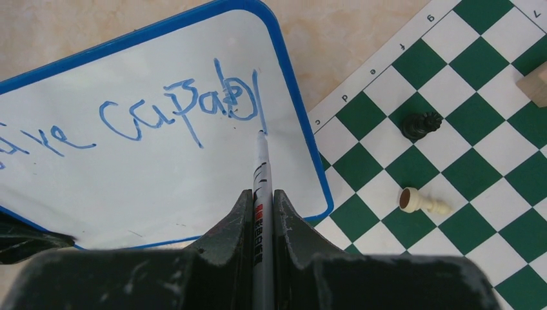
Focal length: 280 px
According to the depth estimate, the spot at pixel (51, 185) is 24 centimeters from the camera.
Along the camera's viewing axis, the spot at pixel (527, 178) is 25 centimeters out.
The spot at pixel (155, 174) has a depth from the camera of 23 centimeters.
